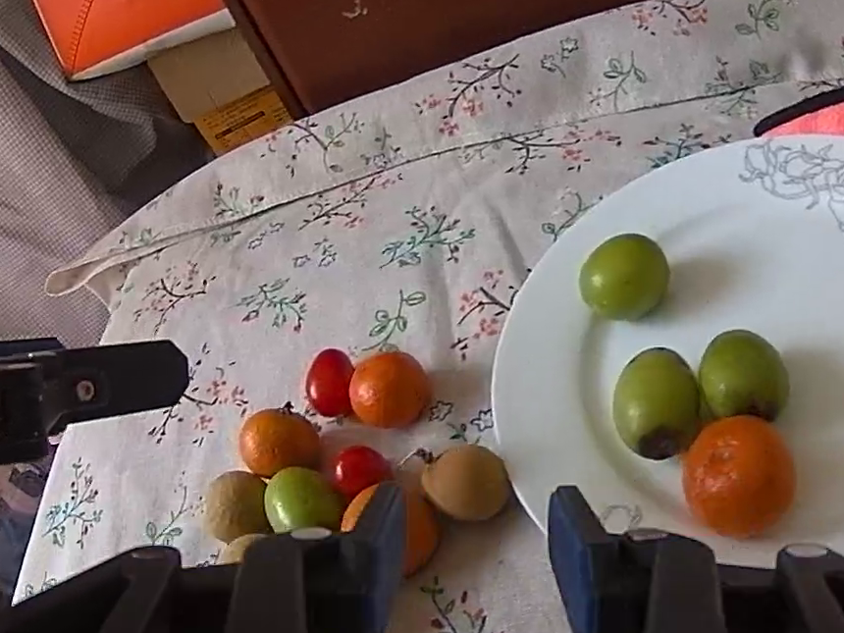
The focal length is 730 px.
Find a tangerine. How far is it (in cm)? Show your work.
Location: (276, 439)
Endpoints: (238, 450), (317, 432)
Size in the image = √((317 - 238)² + (450 - 432)²) = 81 px
Physical size ≈ 3.1 cm
Depth = focal length · physical size / size in the image = 730 · 3.1 / 81 = 27.9 cm
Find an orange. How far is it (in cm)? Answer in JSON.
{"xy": [739, 474], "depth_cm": 18.0}
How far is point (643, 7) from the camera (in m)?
0.360
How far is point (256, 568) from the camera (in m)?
0.085
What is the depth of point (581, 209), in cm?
32.1
